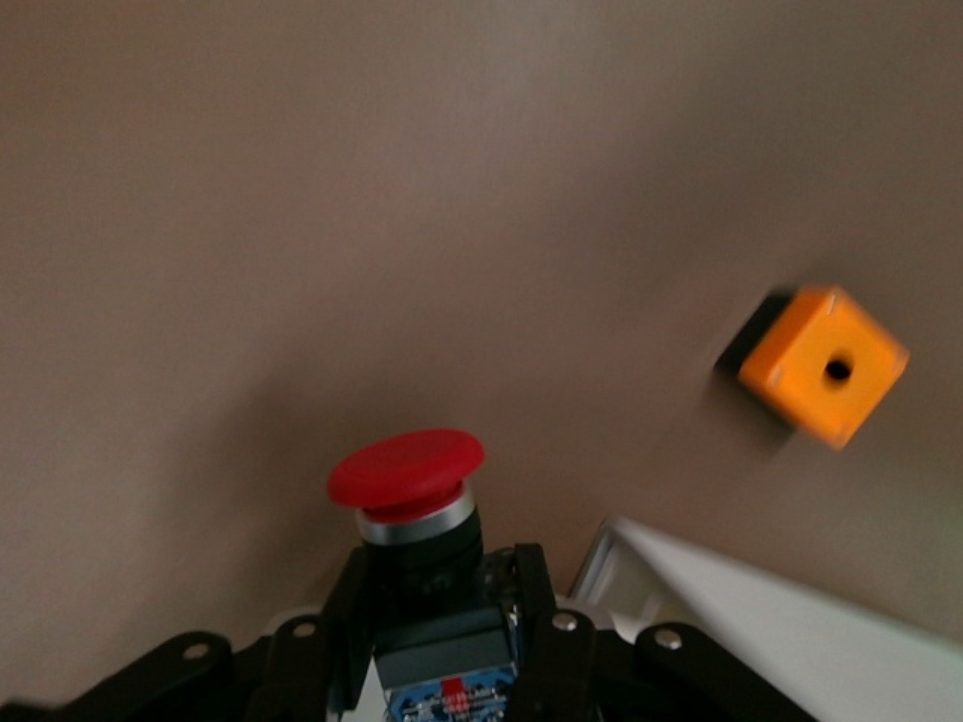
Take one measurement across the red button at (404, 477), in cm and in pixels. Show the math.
Real span ≈ 3.7 cm
Endpoints: (340, 503), (481, 447)
Span in pixels = √((481 − 340)² + (503 − 447)²) = 152 px
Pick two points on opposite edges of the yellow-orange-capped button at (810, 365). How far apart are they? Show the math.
Real span ≈ 8.4 cm
Endpoints: (775, 410), (858, 307)
Span in pixels = √((858 − 775)² + (410 − 307)²) = 132 px
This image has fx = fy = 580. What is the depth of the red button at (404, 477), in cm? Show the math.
Depth = focal length × real span / span in pixels = 580 × 3.7 / 152 = 14.1 cm
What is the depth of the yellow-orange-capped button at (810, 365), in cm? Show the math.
Depth = focal length × real span / span in pixels = 580 × 8.4 / 132 = 36.9 cm
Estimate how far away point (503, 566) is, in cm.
14.9
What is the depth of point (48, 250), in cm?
35.5
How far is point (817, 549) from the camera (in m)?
0.470
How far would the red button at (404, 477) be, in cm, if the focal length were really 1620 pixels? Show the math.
Depth = focal length × real span / span in pixels = 1620 × 3.7 / 152 = 39.4 cm
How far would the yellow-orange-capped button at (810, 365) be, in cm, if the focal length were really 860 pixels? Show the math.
Depth = focal length × real span / span in pixels = 860 × 8.4 / 132 = 54.7 cm
